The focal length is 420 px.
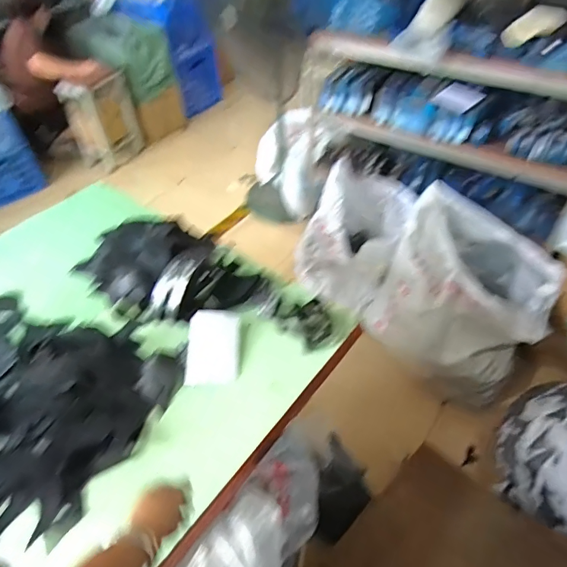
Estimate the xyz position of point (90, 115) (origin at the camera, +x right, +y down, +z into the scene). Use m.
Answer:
(-1.178, -1.026, 2.533)

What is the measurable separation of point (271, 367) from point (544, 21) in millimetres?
1261

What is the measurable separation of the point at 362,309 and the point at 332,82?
935 mm

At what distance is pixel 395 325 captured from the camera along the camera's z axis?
1.58 meters

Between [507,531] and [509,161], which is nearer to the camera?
[507,531]

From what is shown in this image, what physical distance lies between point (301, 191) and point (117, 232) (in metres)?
1.25

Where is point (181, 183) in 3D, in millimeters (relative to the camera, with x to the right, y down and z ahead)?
(-664, -649, 2694)

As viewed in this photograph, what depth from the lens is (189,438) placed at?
0.82m

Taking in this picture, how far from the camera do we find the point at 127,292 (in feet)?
3.35

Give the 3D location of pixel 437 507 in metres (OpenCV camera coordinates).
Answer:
(0.449, 0.653, 1.211)

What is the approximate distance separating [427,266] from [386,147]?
2.395ft

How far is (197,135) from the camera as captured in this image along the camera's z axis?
8.664 ft

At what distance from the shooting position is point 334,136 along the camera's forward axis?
2.00 metres

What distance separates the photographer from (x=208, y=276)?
1.05 m

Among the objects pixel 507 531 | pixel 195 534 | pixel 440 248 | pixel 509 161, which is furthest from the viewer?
pixel 440 248

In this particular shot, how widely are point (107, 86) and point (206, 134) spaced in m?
0.64

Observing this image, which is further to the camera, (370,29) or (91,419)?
(370,29)

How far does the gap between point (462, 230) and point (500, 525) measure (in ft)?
3.19

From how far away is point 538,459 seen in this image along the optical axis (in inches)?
48.45

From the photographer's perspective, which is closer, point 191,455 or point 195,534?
point 195,534

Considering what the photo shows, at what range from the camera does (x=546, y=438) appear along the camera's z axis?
1231mm

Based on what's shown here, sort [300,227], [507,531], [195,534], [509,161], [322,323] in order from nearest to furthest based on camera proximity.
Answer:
[195,534], [322,323], [507,531], [509,161], [300,227]

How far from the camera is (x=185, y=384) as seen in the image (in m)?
0.87
